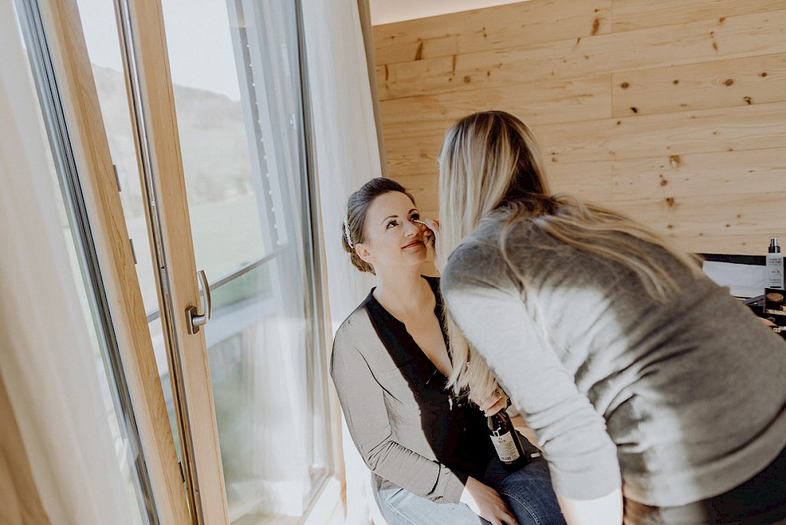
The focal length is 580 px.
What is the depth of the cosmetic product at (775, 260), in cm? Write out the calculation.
Edge pixels: (774, 237), (778, 289)
True size ≈ 17.1 cm
Size in the image = sqrt((778 - 774)^2 + (289 - 237)^2) = 52 px
Depth = focal length * true size / size in the image = 580 * 17.1 / 52 = 190.7 cm
